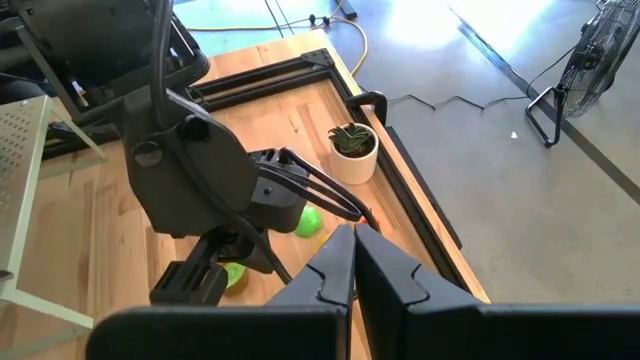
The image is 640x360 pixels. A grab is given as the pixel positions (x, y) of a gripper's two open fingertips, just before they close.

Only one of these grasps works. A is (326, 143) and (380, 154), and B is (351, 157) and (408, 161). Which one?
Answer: A

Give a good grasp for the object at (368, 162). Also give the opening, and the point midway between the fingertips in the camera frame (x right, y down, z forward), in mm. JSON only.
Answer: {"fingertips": [[324, 148], [380, 150]], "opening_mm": 90, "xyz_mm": [43, -50, 525]}

